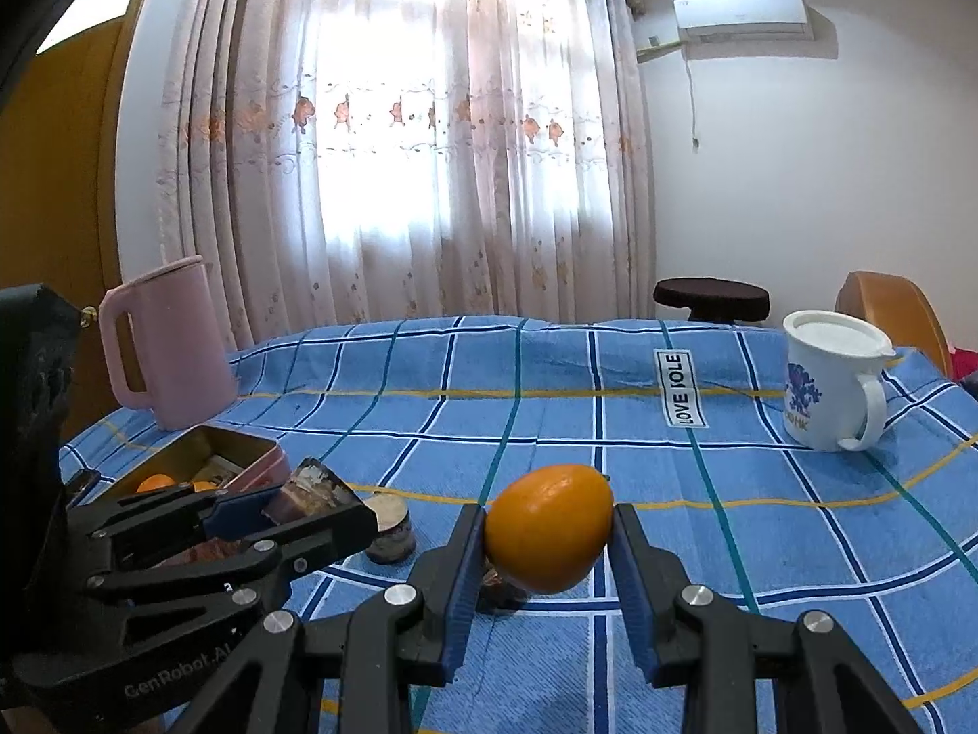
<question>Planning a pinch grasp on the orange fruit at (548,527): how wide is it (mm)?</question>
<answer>approx. 34 mm</answer>
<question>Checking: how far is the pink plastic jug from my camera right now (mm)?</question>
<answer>approx. 392 mm</answer>
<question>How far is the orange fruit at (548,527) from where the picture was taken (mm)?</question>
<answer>approx. 104 mm</answer>
